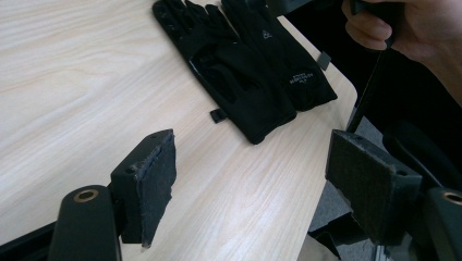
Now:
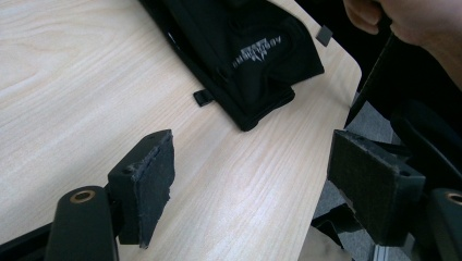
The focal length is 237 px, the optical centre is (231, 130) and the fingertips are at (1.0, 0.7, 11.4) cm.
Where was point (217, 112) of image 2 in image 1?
[230, 128]
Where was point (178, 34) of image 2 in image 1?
[197, 61]
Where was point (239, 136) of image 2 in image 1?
[248, 149]
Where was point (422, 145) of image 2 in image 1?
[410, 161]
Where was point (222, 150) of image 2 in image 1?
[234, 161]
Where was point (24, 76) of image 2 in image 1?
[78, 95]
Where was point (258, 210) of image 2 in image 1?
[264, 213]
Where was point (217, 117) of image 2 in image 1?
[229, 133]
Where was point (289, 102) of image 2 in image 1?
[291, 121]
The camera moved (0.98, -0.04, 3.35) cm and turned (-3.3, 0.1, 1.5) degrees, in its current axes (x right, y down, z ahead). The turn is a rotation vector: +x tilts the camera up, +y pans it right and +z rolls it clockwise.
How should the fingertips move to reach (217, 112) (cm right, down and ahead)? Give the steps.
In image 1: (230, 128)
Lens distortion: small
Corrected for the turn = (230, 128) rotated by (3.3, -0.1, -1.5) degrees = (229, 114)
Shift in x = 229 - 217 = 12 px
Pixels from centre = 229 - 231 = -2 px
Depth = (focal length × move right - pixels from centre × move ahead) / shift = (237 × 0.98 - (-2) × 3.35) / 12 = (232.26 - (-6.7)) / 12 = 238.96 / 12 = 19.9 cm
Right of the camera = (x - centre x) × depth / focal length = (217 - 231) × 19.9 / 237 = -1.2 cm
Down from the camera = (y - centre y) × depth / focal length = (112 - 130) × 19.9 / 237 = -1.5 cm
From the fingertips = (right, down, depth) - fingertips = (-1.2, -1.5, 19.9) - (1.0, 0.7, 11.4) = (-2.2, -2.2, 8.5) cm
Would closing now pinch that exact spot? no
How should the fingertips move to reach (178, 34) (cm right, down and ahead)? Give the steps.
In image 1: (197, 61)
Lens distortion: small
Corrected for the turn = (197, 61) rotated by (3.3, -0.1, -1.5) degrees = (194, 47)
Shift in x = 194 - 178 = 16 px
Pixels from centre = 194 - 231 = -37 px
Depth = (focal length × move right - pixels from centre × move ahead) / shift = (237 × 0.98 - (-37) × 3.35) / 16 = (232.26 - (-123.95)) / 16 = 356.21 / 16 = 22.3 cm
Right of the camera = (x - centre x) × depth / focal length = (178 - 231) × 22.3 / 237 = -5.0 cm
Down from the camera = (y - centre y) × depth / focal length = (34 - 130) × 22.3 / 237 = -9.0 cm
From the fingertips = (right, down, depth) - fingertips = (-5.0, -9.0, 22.3) - (1.0, 0.7, 11.4) = (-6.0, -9.7, 10.9) cm
Would closing now pinch that exact spot? no
